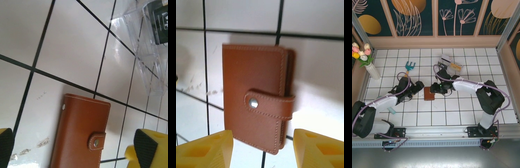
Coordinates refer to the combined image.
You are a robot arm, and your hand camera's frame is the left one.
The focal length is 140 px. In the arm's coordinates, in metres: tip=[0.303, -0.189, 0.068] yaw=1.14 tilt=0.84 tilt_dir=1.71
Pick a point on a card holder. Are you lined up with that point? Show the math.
Card holder: at (81, 134)
Going straight down, the gripper lands at: (31, 116)
Offset right in the image ≈ 0.053 m
Offset up in the image ≈ -0.026 m
Image right, in the arm's axes = (cos(yaw), sin(yaw)) = (cos(1.14), sin(1.14)) = (0.418, 0.909)
Image up, in the arm's axes = (-sin(yaw), cos(yaw)) = (-0.909, 0.418)
Move = offset right × image right + offset up × image up = 0.053 × (0.418, 0.909) + (-0.026) × (-0.909, 0.418) = (0.046, 0.037) m
Goal = tip + move = (0.303, -0.189) + (0.046, 0.037) = (0.349, -0.152) m
Length of the move = √(0.046² + 0.037²) = 0.059 m
Lined up (within 0.02 m)? 0.059 ≥ 0.02, so no
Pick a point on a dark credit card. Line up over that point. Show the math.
Dark credit card: at (167, 19)
Going straight down, the gripper lands at: (31, 116)
Offset right in the image ≈ 0.229 m
Offset up in the image ≈ 0.141 m
Image right, in the arm's axes = (cos(yaw), sin(yaw)) = (cos(1.14), sin(1.14)) = (0.418, 0.909)
Image up, in the arm's axes = (-sin(yaw), cos(yaw)) = (-0.909, 0.418)
Move = offset right × image right + offset up × image up = 0.229 × (0.418, 0.909) + 0.141 × (-0.909, 0.418) = (-0.032, 0.267) m
Goal = tip + move = (0.303, -0.189) + (-0.032, 0.267) = (0.271, 0.078) m
Length of the move = √((-0.032)² + 0.267²) = 0.269 m
Lined up before the move (within 0.02 m)? 0.269 ≥ 0.02, so no
